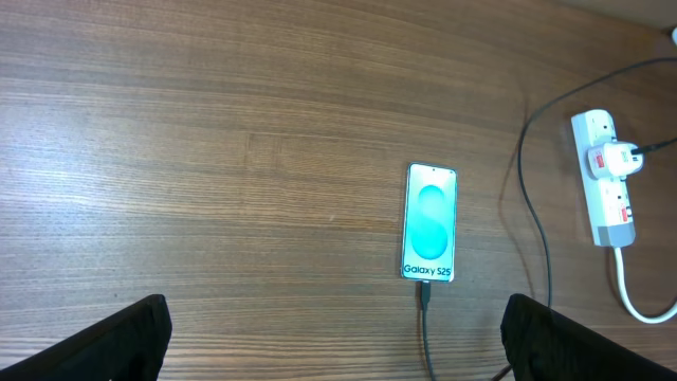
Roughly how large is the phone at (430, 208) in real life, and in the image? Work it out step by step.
Physical size ≈ 14.5 cm
Opposite edges: (427, 279), (432, 165)
Size in the image = √((432 − 427)² + (279 − 165)²) = 114 px
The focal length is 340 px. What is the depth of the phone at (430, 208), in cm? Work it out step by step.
Distance from the camera = focal length × physical size / size in the image = 340 × 14.5 / 114 = 43.2 cm
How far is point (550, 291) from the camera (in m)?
0.479
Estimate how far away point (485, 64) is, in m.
0.504
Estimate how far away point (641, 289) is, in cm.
52.5
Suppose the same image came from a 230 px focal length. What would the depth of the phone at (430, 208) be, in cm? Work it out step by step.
Distance from the camera = focal length × physical size / size in the image = 230 × 14.5 / 114 = 29.3 cm
